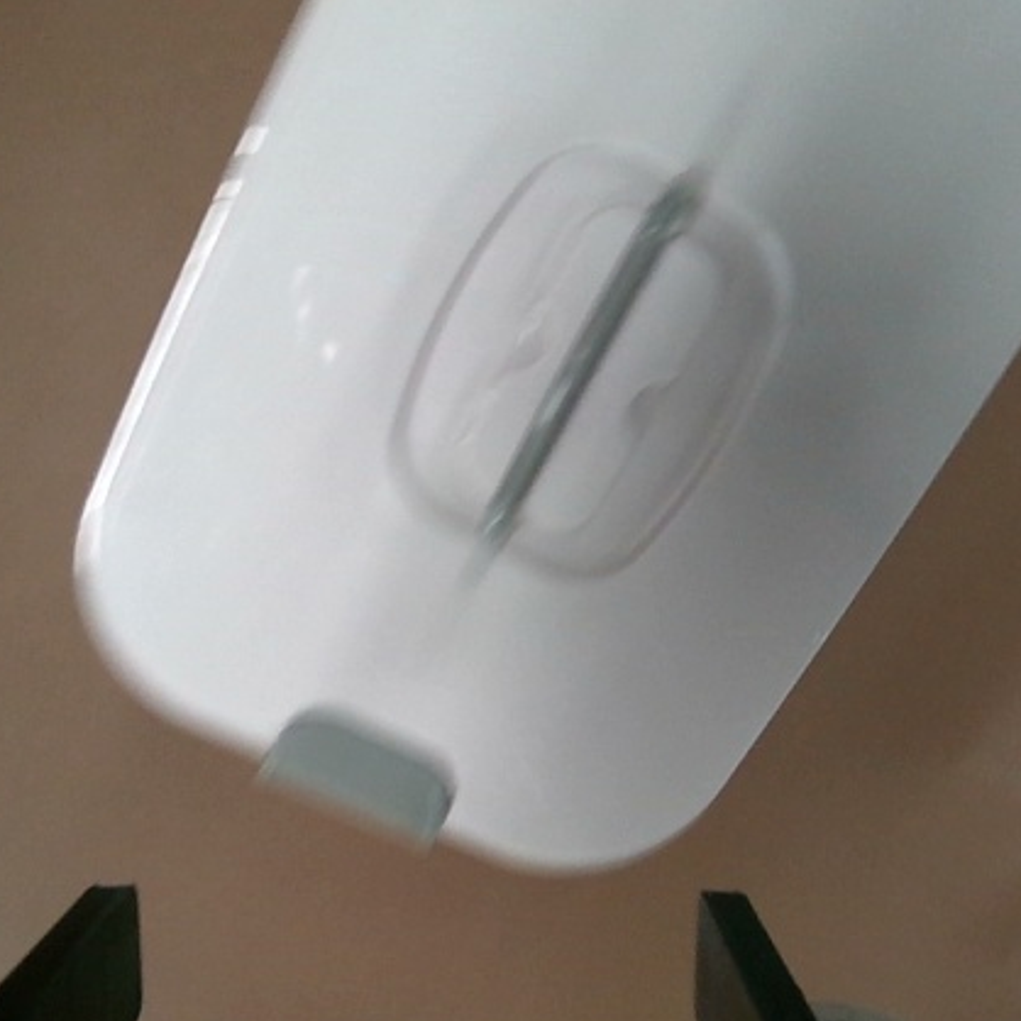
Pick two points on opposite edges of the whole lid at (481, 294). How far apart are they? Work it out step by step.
Real size: about 23.8 cm
Endpoints: (225, 176), (919, 497)
Size in the image = sqrt((919 - 225)^2 + (497 - 176)^2) = 765 px
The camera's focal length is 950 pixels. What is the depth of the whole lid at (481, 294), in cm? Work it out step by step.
Distance from the camera = focal length * real size / size in the image = 950 * 23.8 / 765 = 29.6 cm
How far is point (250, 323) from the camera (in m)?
0.280
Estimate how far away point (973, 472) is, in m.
0.463
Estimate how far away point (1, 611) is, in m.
0.452
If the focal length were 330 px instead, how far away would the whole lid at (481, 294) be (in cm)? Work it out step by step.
Distance from the camera = focal length * real size / size in the image = 330 * 23.8 / 765 = 10.3 cm
